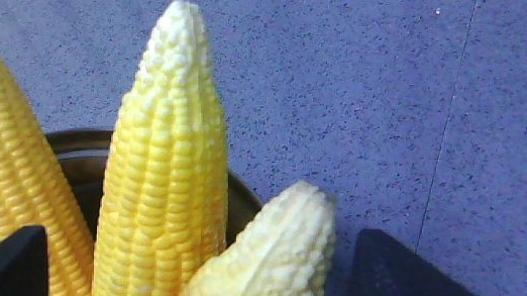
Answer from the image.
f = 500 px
- distance gripper fingertips→the corn at [162, 220], in meters? Format: JSON
- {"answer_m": 0.040}
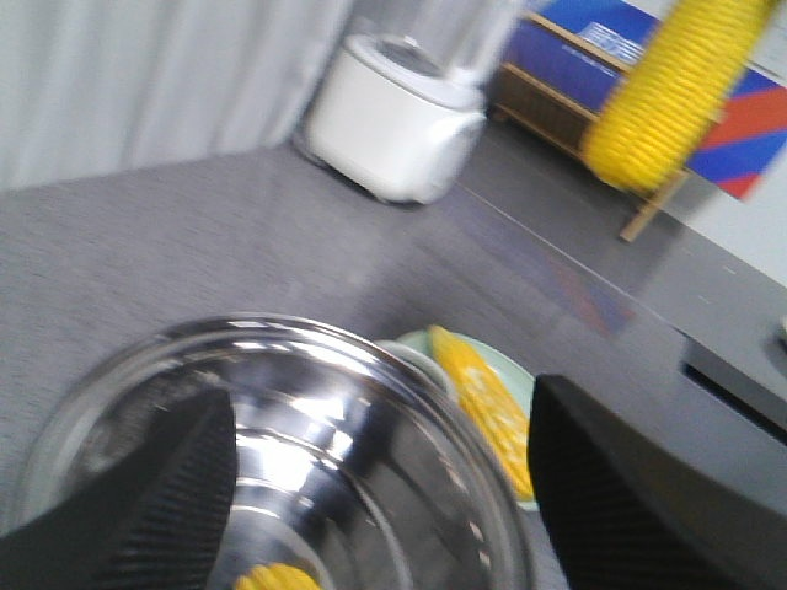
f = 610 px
- distance gripper fingertips→the corn at [654, 122], in meters? Format: JSON
- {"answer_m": 0.283}
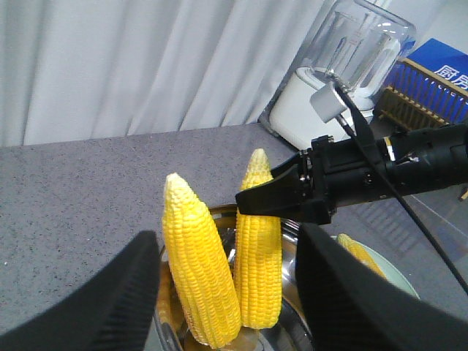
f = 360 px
- distance gripper fingertips→the corn at [199, 265], in meters? Format: JSON
- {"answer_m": 0.173}
